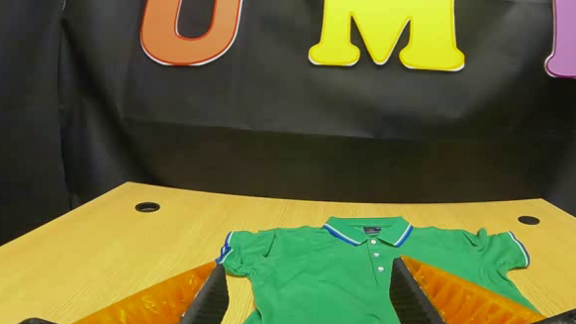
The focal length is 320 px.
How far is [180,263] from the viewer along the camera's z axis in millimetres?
461

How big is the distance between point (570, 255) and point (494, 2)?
2.099 feet

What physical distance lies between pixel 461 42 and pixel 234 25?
21.02 inches

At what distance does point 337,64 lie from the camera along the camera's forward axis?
659 millimetres

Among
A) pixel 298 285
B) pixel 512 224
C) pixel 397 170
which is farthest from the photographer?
pixel 397 170

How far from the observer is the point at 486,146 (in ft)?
2.110

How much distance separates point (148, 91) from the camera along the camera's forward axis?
0.734 meters

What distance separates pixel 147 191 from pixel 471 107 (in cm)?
80.7

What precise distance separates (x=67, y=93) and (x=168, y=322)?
35.84 inches

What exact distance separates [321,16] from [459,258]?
631mm

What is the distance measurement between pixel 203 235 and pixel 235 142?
0.272 meters

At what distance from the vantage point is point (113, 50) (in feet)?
2.354

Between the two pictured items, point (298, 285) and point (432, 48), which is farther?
point (432, 48)

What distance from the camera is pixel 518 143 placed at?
2.004 ft

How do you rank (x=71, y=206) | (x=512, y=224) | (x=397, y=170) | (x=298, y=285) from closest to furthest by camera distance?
(x=298, y=285) → (x=512, y=224) → (x=397, y=170) → (x=71, y=206)

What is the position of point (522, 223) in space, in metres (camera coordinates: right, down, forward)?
(0.478, 0.165, 0.521)

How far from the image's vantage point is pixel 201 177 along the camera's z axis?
30.54 inches

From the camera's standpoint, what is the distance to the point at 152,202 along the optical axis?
67.6cm

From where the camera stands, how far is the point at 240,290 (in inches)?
16.07

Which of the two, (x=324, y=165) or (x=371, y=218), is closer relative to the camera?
(x=371, y=218)

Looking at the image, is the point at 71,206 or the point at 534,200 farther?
the point at 71,206

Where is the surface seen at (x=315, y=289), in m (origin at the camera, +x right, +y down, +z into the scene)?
(0.032, 0.200, 0.403)

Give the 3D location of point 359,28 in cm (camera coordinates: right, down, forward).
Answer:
(15.6, -33.5, 63.1)
